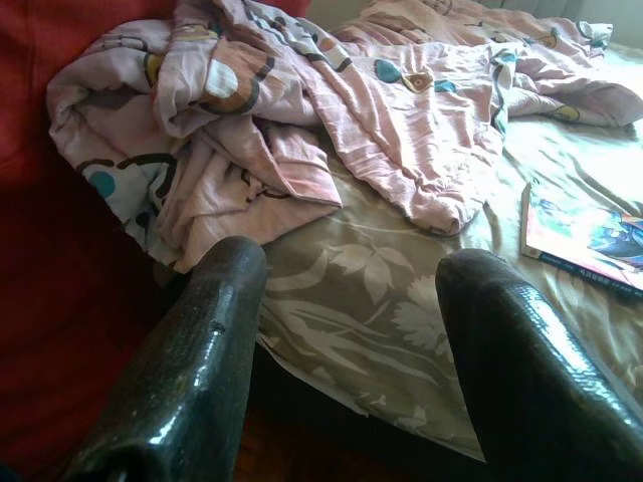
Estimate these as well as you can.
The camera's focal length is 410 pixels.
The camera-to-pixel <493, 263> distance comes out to 0.084 m.
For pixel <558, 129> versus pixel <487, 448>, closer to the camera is pixel <487, 448>.
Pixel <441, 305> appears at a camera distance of 0.101 m.
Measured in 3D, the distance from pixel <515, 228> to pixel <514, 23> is 1.067 m.
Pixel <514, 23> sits 1.239 m from the camera.
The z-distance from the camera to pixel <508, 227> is 0.477 m.
